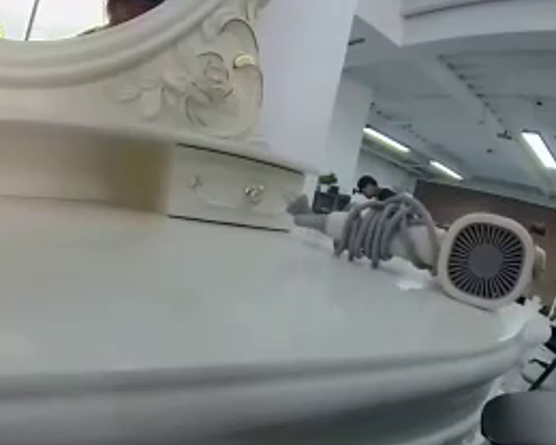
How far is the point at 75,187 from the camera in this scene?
0.359 metres

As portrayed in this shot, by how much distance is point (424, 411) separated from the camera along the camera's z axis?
0.349 ft

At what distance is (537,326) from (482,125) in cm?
441.0

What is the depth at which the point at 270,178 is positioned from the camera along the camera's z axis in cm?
38.3

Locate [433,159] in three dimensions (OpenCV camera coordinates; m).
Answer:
(2.264, -1.012, 4.642)

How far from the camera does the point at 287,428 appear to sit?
3.06 inches

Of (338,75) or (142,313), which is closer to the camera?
(142,313)

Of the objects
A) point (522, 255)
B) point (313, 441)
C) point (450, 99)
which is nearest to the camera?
point (313, 441)

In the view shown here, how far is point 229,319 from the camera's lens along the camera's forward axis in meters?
0.109

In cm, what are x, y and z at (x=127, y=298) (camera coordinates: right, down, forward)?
(-6.0, 2.8, 11.8)

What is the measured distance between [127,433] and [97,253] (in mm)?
120

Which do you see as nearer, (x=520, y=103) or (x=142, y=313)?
(x=142, y=313)

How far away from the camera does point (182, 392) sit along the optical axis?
0.066 metres

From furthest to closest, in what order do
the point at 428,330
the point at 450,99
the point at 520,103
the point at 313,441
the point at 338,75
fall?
the point at 450,99
the point at 520,103
the point at 338,75
the point at 428,330
the point at 313,441

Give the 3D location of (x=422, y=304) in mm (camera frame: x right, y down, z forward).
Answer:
(87, 46, 178)

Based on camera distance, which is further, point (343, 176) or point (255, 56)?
point (343, 176)

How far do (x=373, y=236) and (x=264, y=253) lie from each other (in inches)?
3.97

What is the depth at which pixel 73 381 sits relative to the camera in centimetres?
5.7

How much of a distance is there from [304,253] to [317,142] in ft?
1.258

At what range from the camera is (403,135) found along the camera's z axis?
4554 millimetres

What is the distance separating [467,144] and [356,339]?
4.968 m

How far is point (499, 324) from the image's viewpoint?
17.2 centimetres

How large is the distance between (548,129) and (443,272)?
451.4cm
